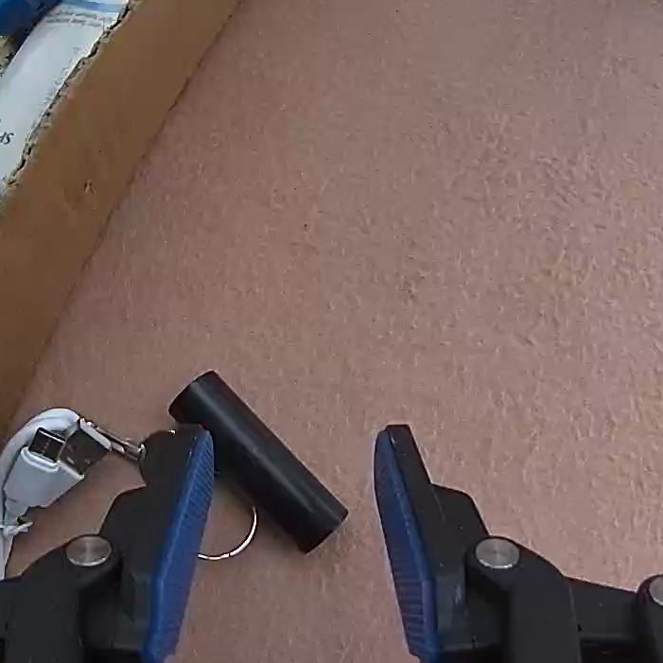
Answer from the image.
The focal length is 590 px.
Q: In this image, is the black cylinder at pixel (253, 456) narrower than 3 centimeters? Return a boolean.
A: true
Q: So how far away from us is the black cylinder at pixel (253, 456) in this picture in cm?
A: 14.2
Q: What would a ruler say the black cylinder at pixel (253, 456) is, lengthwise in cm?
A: 5.2
